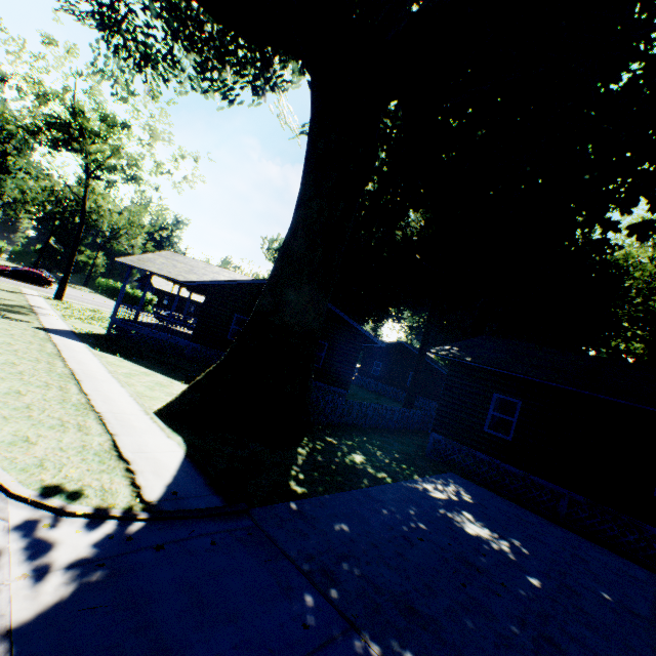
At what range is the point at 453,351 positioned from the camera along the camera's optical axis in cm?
1457

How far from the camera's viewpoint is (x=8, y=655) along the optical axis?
2701 millimetres

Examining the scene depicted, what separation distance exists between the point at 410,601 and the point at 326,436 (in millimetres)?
7838

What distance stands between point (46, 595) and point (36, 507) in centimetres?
157

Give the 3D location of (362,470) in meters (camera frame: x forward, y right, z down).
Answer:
(9.97, 1.04, 4.35)

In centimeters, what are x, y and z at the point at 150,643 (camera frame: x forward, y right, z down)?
(311, -169, 299)

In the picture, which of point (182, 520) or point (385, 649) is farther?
point (182, 520)

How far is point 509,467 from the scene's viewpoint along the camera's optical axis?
12.4 meters

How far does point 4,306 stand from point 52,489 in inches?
754

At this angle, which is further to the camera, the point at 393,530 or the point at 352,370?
the point at 352,370

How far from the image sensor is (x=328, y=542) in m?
5.73

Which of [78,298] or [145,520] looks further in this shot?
[78,298]

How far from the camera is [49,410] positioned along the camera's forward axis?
718 cm

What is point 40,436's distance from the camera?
19.8 ft

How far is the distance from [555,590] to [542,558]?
150 cm

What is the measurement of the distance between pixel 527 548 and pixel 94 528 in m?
9.27

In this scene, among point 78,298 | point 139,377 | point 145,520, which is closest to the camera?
point 145,520

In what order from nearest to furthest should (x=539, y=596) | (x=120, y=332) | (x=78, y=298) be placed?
1. (x=539, y=596)
2. (x=120, y=332)
3. (x=78, y=298)

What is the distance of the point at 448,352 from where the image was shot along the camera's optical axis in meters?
14.3

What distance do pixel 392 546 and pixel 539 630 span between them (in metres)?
2.45

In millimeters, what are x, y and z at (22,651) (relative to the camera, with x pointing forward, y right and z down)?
(2756, -2571, 2717)

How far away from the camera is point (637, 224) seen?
516 inches

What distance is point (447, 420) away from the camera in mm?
14391
